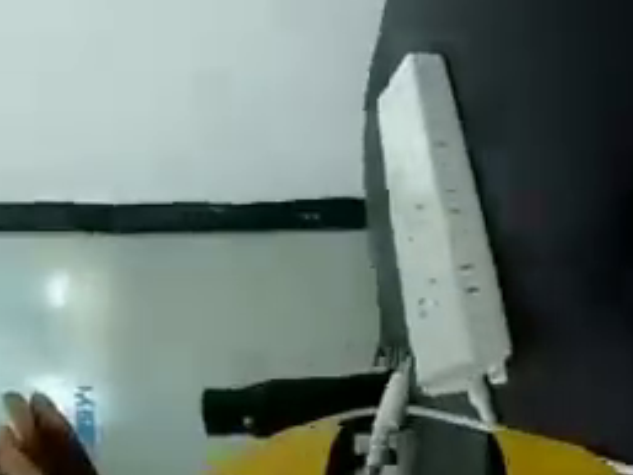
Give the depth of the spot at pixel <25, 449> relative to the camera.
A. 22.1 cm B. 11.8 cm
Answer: A.
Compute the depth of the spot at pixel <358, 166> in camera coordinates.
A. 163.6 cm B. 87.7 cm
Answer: B.
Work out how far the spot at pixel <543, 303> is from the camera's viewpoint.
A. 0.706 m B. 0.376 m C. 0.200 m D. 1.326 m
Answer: C.
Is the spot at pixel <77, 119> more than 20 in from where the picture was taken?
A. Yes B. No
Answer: A.
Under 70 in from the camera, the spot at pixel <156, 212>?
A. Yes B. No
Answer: A.
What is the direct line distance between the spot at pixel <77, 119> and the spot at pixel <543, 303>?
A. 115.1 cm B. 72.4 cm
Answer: B.
